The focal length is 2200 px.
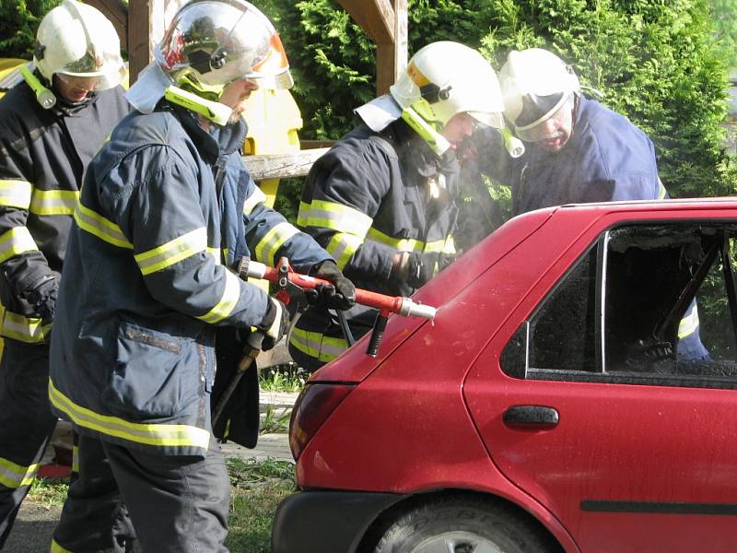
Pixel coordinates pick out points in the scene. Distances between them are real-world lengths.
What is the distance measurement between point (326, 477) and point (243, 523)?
3.34 meters

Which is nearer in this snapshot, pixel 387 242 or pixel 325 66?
pixel 387 242

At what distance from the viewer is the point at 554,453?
5.67 metres

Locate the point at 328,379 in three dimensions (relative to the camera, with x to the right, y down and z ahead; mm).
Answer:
(-112, 288, 6180)

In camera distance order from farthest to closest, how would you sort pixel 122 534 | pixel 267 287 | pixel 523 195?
pixel 267 287
pixel 523 195
pixel 122 534

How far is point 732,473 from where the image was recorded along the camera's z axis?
18.0 feet

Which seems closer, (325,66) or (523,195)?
(523,195)

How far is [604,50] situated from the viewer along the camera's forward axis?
43.7 feet

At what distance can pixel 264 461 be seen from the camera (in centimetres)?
1086

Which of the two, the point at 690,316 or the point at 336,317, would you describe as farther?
the point at 336,317

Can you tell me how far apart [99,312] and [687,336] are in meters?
1.58

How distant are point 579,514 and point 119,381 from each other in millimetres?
1260

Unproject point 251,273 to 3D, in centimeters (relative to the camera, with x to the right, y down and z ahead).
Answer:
(-32, -1, 613)

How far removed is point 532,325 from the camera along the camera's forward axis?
5832 mm

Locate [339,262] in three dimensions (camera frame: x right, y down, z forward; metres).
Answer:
(-0.10, -0.05, 7.90)

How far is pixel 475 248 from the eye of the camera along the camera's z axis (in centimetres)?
634

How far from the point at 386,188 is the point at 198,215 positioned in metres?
2.19

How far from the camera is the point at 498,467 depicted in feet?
18.7

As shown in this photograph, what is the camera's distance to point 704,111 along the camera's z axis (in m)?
13.8

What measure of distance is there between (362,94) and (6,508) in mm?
6905

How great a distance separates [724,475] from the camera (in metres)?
5.50

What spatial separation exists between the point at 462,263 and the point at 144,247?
3.31ft

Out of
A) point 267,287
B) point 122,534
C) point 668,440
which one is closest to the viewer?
point 668,440
